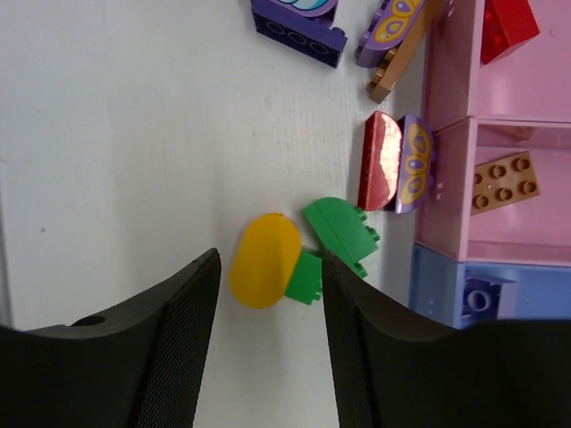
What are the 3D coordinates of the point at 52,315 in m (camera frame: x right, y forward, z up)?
(-0.181, 0.272, -0.079)

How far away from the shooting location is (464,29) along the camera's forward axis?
0.193m

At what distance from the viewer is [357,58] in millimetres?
251

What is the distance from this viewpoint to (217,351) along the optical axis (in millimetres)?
268

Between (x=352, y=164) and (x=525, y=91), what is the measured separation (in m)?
0.129

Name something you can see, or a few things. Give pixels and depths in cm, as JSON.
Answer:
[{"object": "yellow oval lego", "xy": [264, 260], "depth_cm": 23.1}]

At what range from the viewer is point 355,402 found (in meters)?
0.079

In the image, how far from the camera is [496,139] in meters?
0.222

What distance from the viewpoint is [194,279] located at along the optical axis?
0.357 ft

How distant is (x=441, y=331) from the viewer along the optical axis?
69 millimetres

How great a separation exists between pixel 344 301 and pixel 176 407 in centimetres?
5.1

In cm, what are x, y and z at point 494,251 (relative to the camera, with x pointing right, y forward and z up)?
(12.7, 21.5, -2.3)

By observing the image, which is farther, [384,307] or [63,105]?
[63,105]

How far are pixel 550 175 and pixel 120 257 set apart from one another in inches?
12.47

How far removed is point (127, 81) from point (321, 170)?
0.156m

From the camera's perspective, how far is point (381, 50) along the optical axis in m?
0.222

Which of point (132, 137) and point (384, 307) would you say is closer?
point (384, 307)

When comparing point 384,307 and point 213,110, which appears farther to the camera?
point 213,110
